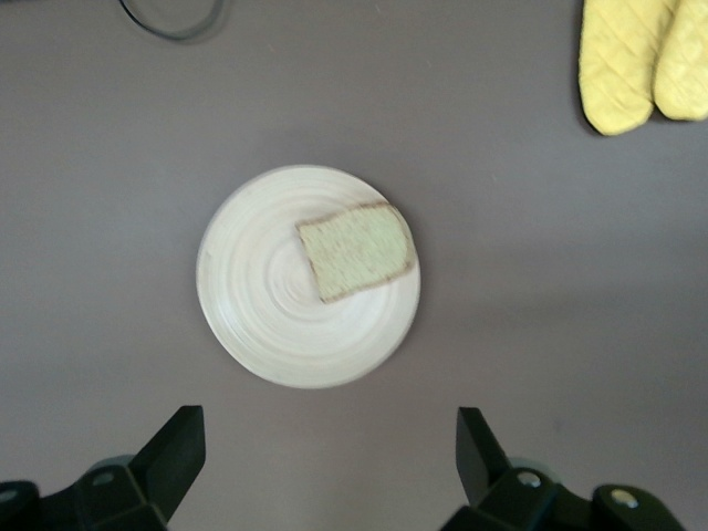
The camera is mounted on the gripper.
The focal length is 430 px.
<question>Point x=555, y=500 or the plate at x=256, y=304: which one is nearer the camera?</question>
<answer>point x=555, y=500</answer>
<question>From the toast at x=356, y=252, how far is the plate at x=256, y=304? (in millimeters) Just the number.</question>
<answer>167</answer>
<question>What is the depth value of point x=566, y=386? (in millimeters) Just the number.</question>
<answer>630</answer>
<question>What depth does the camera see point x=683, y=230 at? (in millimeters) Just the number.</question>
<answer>606</answer>
